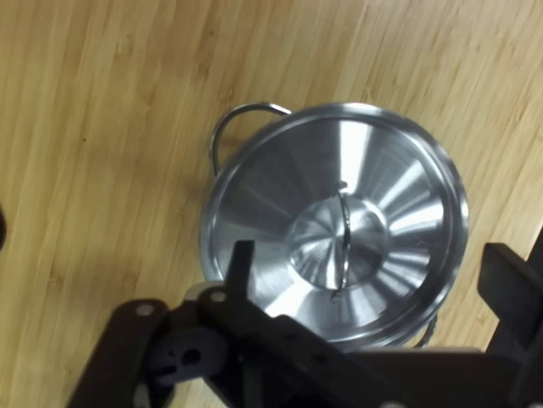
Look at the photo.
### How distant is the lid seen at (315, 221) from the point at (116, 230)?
Close to 12.1 cm.

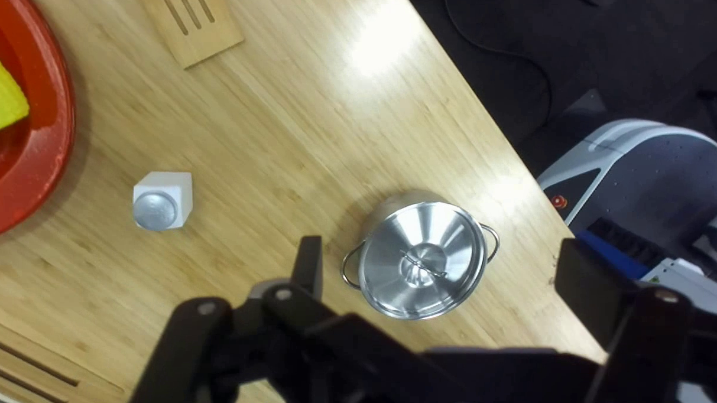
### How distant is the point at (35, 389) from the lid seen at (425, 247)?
Close to 37.3 cm.

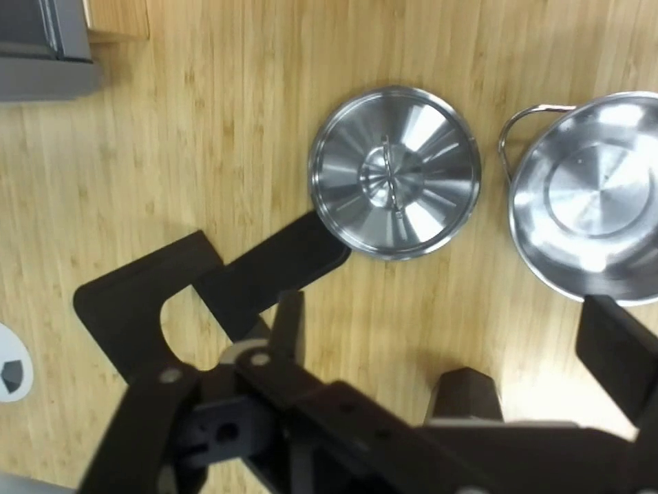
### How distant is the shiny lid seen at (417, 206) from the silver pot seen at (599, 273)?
Close to 12.6 cm.

